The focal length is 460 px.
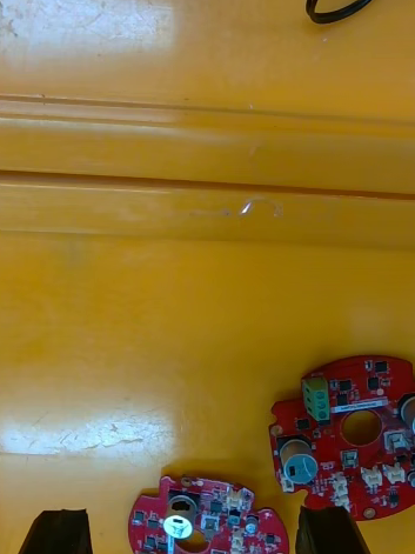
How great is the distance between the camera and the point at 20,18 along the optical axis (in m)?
0.175

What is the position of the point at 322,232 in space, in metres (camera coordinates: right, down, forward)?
(0.034, -0.013, 0.137)

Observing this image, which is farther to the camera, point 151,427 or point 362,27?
point 151,427

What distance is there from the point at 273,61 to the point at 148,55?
0.047 metres

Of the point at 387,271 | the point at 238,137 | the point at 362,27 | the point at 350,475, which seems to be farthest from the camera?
the point at 350,475

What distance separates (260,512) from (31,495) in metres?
0.127

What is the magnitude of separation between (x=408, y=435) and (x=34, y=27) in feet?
0.795

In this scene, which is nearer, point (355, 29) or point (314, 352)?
point (355, 29)

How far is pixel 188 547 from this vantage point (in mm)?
251

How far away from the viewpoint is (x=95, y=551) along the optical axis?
0.260 m

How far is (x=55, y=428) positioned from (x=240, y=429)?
0.095 m

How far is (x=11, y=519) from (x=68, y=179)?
0.218 meters

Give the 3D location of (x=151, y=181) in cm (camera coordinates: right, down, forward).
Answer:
(-1.6, -2.7, 13.2)

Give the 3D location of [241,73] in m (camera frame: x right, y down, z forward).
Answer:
(0.013, -0.078, 0.182)

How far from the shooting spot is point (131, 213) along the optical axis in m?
0.133

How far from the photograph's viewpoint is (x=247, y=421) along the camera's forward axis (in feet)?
0.760

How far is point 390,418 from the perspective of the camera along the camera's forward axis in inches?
8.87

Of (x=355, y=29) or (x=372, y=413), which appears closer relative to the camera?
(x=355, y=29)

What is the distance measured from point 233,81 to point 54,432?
0.611 feet

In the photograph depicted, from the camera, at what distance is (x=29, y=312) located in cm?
21.1

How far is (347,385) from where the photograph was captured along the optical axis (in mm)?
222

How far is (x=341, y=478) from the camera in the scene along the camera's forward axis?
229 mm

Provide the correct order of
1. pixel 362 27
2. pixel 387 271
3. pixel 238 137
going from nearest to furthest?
pixel 238 137 → pixel 362 27 → pixel 387 271
